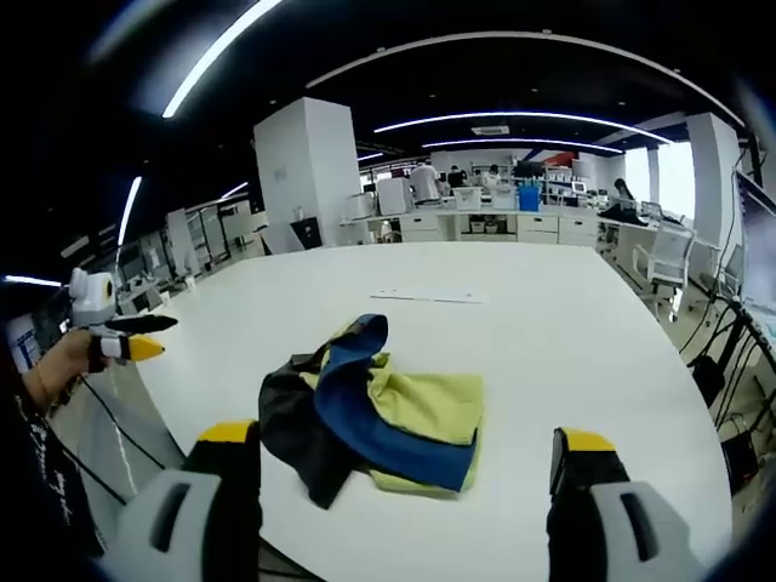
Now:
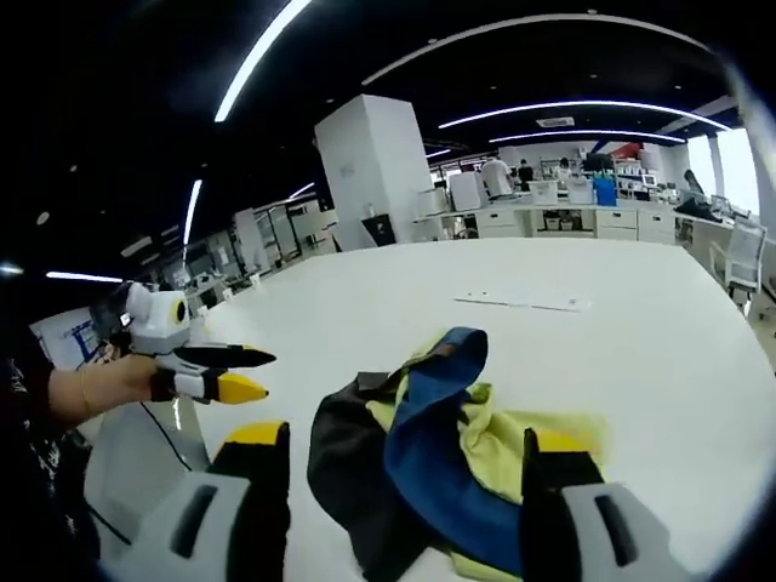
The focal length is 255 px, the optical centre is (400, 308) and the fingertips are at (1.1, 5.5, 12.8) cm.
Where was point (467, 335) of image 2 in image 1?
[371, 318]
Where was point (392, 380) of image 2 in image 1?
[318, 354]
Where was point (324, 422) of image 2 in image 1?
[268, 393]
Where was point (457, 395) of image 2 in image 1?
[364, 361]
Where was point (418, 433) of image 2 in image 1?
[337, 385]
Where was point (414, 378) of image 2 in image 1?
[333, 350]
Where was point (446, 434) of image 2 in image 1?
[357, 387]
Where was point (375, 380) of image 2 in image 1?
[305, 357]
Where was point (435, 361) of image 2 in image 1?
[349, 338]
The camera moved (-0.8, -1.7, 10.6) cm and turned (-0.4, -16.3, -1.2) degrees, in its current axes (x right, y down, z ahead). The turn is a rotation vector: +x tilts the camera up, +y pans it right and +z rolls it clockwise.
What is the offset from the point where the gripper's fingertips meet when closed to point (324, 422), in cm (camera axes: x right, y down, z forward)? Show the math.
Match in image 1: (268, 393)
Lens distortion: large, but it mostly cancels out here
With the camera's turn undone = (268, 393) rotated by (0.4, 16.3, 1.2) degrees = (349, 381)
Shift in y = 381 - 422 = -41 px
Pixels from centre = 381 - 308 = 73 px
Depth = (focal length · move down - pixels from centre · move ahead) / shift = (255 · (-1.7) - 73 · 10.6) / (-41) = (-433.5 - 773.8) / (-41) = -1207.3 / (-41) = 29.4 cm
Right of the camera ≈ -9.8 cm
Down from the camera ≈ 14.7 cm
Offset = (right, down, depth) - fingertips = (-9.8, 14.7, 29.4) - (1.1, 5.5, 12.8) = (-10.9, 9.2, 16.6) cm
Between the fingers? no
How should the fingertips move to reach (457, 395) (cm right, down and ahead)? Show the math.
Match in image 1: (364, 361)
Lens distortion: too large to triangulate
Depth by eye ≈ 24.3 cm
Right of the camera ≈ 5.8 cm
Down from the camera ≈ 8.8 cm
Offset = (right, down, depth) - fingertips = (5.8, 8.8, 24.3) - (1.1, 5.5, 12.8) = (4.7, 3.3, 11.5) cm
Between the fingers? no
